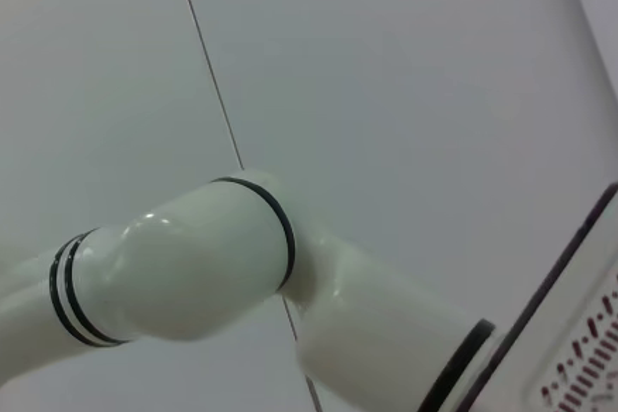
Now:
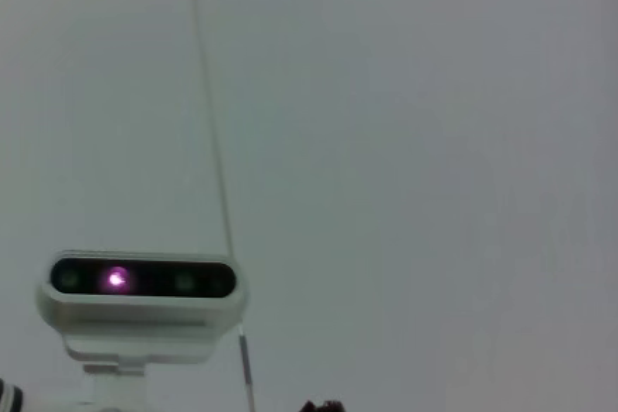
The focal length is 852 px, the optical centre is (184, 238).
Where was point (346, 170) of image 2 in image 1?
[374, 213]
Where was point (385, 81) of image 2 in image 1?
[393, 133]
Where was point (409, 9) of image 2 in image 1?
[402, 72]
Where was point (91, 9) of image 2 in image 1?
[134, 112]
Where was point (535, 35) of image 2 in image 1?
[512, 78]
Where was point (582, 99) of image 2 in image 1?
[564, 124]
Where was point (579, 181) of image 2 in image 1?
[577, 193]
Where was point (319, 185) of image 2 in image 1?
[353, 229]
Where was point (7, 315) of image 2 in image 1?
[97, 384]
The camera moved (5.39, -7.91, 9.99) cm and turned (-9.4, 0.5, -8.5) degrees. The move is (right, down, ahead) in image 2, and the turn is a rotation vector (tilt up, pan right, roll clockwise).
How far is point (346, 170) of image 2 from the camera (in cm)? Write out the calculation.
In image 1: (374, 213)
Lens distortion: small
Corrected for the turn = (374, 213) rotated by (9.4, -0.5, 8.5) degrees = (381, 100)
Parallax in y = 100 - 170 = -70 px
Pixels from centre = 100 - 238 = -138 px
Depth = (focal length * move down - pixels from centre * move ahead) / parallax = (852 * (-7.91) - (-138) * 9.99) / (-70) = (-6739.32 - (-1378.62)) / (-70) = -5360.7 / (-70) = 76.6 cm
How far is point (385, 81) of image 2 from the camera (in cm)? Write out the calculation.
In image 1: (393, 133)
Lens distortion: small
Corrected for the turn = (393, 133) rotated by (9.4, -0.5, 8.5) degrees = (416, 21)
Parallax in y = 21 - 81 = -60 px
Pixels from centre = 21 - 238 = -217 px
Depth = (focal length * move down - pixels from centre * move ahead) / parallax = (852 * (-7.91) - (-217) * 9.99) / (-60) = (-6739.32 - (-2167.83)) / (-60) = -4571.49 / (-60) = 76.2 cm
